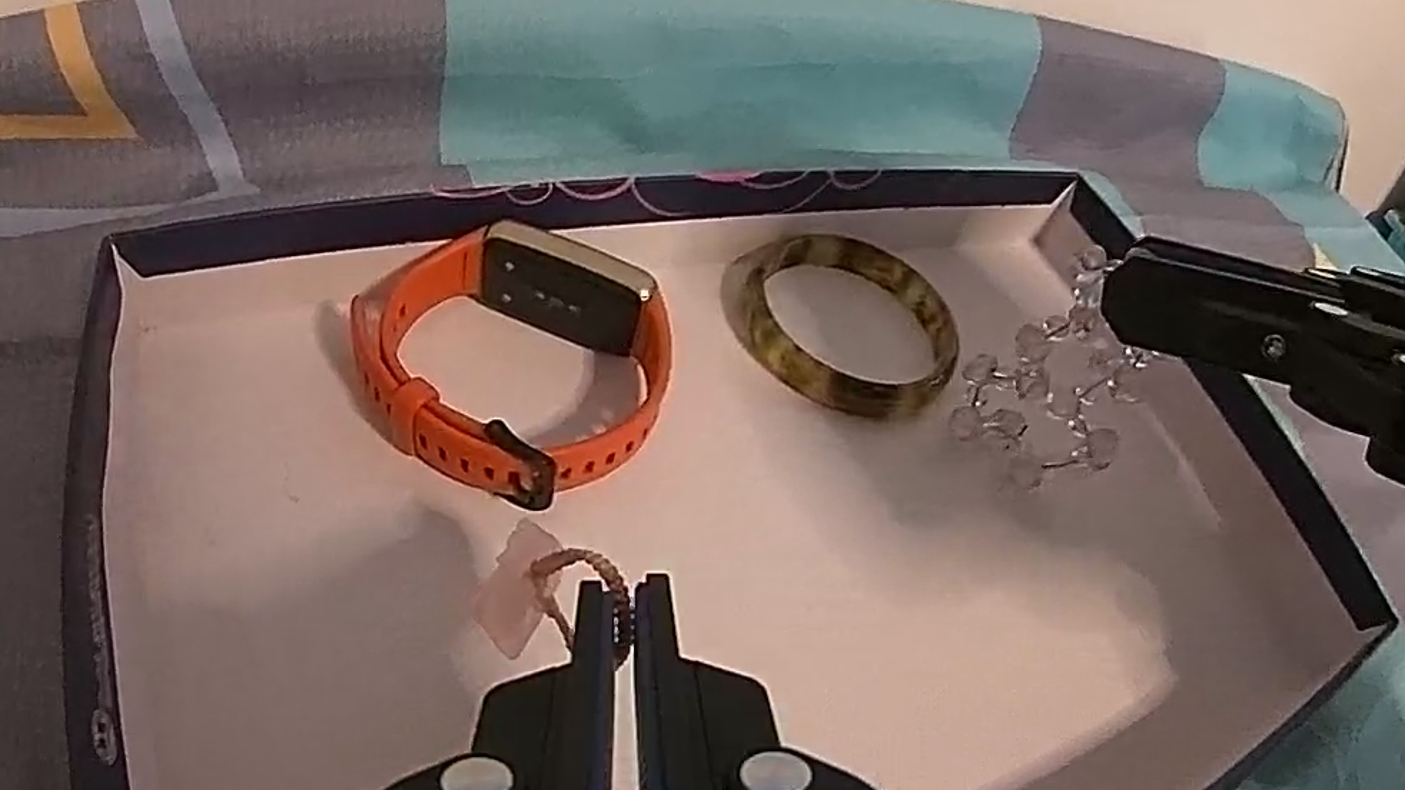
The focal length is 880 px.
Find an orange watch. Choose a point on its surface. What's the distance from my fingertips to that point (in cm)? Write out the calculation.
Where the fingertips would meet: pixel (613, 610), depth ≈ 13.1 cm
Orange watch: pixel (563, 288), depth ≈ 20.5 cm
Ahead = object depth − fingertip depth = 20.5 − 13.1 = 7.4 cm
Right of the fingertips ≈ -1.2 cm
Down from the fingertips ≈ -5.6 cm
Total distance = √(ahead² + right² + down²) = √(7.4² + (-1.2)² + (-5.6)²) = 9.4 cm
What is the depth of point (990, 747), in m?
0.17
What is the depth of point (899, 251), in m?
0.27
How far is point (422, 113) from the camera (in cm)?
26.8
